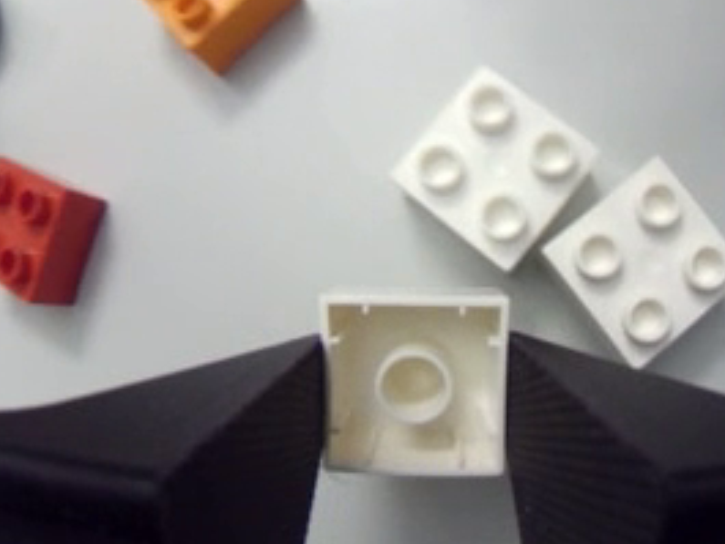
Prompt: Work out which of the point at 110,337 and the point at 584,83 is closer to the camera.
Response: the point at 584,83

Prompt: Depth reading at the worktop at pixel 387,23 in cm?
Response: 14.7 cm

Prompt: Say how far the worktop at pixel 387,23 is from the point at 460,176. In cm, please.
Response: 5.4 cm

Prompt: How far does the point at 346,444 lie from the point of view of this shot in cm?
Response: 10.5 cm

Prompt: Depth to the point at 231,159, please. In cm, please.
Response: 15.4 cm

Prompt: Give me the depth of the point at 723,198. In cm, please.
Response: 12.7 cm

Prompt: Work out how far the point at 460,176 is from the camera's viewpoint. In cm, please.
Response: 11.9 cm

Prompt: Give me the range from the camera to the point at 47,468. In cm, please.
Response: 4.1 cm

